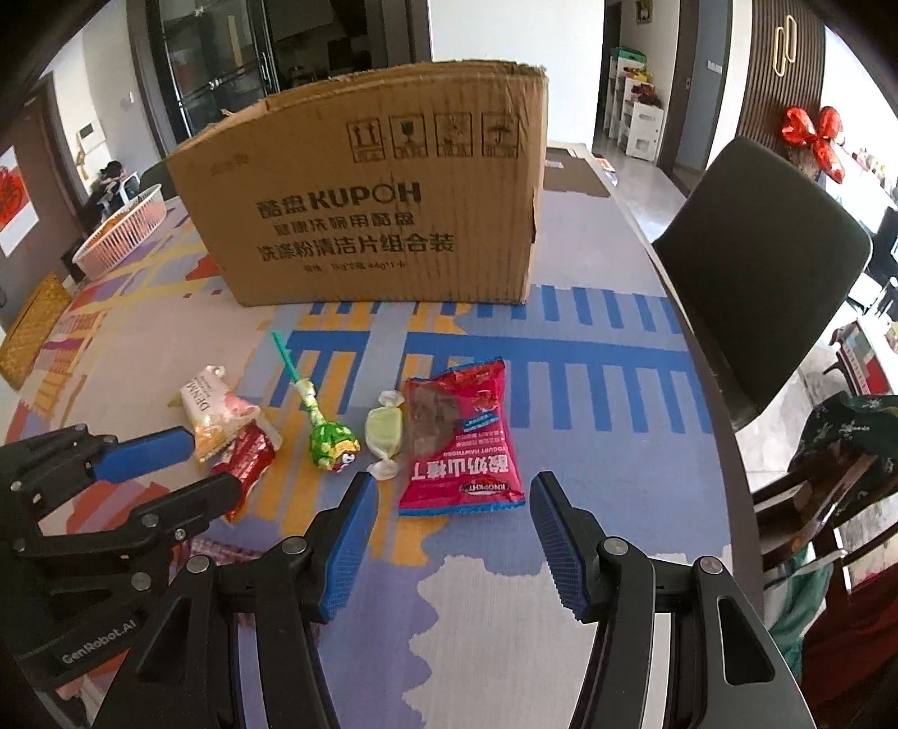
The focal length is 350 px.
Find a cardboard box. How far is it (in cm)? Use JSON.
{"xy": [397, 183], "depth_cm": 15.4}
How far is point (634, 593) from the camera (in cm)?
5.7
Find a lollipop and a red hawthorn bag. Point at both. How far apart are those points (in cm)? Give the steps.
Lollipop: pixel (335, 446), depth ≈ 15.4 cm
Red hawthorn bag: pixel (463, 466), depth ≈ 15.1 cm
Gap across the image ≈ 6.0 cm
Depth gap = 15.4 - 15.1 = 0.3 cm
Distance = sqrt(gap across the image^2 + depth gap^2) = sqrt(6.0^2 + 0.3^2) = 6.0 cm
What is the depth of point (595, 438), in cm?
17.2
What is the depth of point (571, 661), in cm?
11.0
